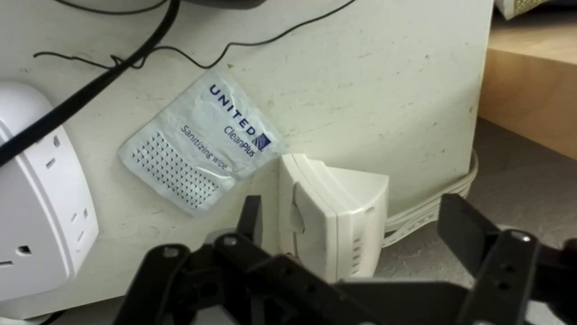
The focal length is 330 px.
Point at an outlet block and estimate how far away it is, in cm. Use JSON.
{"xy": [38, 202], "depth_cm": 15.1}
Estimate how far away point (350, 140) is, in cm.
21.4
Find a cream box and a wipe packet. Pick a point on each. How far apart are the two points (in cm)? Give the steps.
Cream box: pixel (316, 220), depth ≈ 18.3 cm
Wipe packet: pixel (202, 140), depth ≈ 18.7 cm
Difference across the image ≈ 7.8 cm
Depth difference = 18.7 - 18.3 = 0.4 cm
Straight-line distance = √(difference across the image² + depth difference²) = √(7.8² + 0.4²) = 7.8 cm
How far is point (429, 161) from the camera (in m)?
0.234
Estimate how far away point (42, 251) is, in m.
0.164
